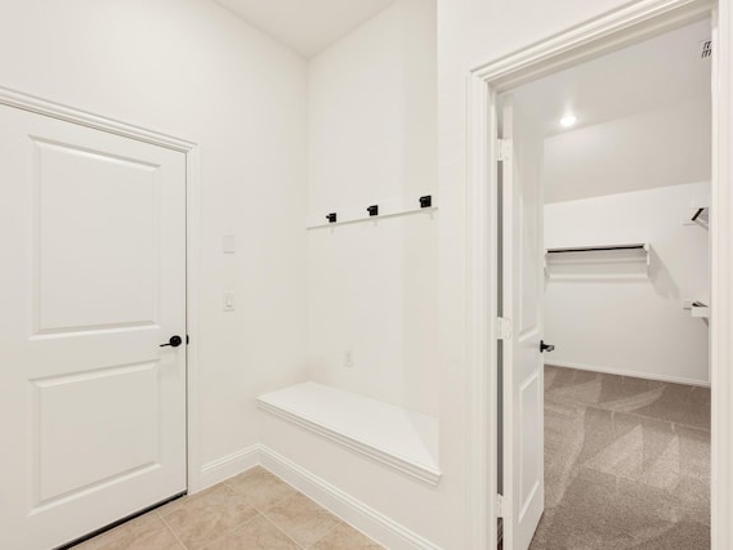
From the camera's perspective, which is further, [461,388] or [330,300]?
[330,300]

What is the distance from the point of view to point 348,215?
2566mm

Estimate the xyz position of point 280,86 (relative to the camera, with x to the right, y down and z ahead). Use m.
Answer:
(-0.67, -1.46, 2.66)

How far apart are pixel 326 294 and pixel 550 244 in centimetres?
380

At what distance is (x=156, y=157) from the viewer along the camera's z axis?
198 cm

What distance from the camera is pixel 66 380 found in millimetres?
1674

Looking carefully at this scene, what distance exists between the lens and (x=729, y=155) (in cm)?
96

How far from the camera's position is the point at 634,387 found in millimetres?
4037

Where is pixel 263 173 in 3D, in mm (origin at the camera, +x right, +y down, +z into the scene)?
(-767, -754, 2530)

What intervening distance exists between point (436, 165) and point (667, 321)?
398 centimetres

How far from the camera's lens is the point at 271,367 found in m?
2.58

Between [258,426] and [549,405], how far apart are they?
286 centimetres

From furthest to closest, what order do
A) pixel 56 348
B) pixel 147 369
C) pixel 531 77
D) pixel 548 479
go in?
1. pixel 548 479
2. pixel 147 369
3. pixel 56 348
4. pixel 531 77

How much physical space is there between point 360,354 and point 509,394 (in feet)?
4.07

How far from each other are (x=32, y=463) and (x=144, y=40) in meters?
2.28

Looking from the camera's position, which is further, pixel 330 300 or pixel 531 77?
pixel 330 300

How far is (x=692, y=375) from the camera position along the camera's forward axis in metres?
4.05

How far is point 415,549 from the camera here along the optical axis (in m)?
1.61

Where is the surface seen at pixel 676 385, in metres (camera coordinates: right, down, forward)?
(3.54, 1.27, 4.02)

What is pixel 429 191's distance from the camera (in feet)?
7.10

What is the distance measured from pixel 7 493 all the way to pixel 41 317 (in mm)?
796

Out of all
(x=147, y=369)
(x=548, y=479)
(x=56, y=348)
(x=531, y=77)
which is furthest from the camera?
(x=548, y=479)

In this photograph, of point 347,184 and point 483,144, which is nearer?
point 483,144
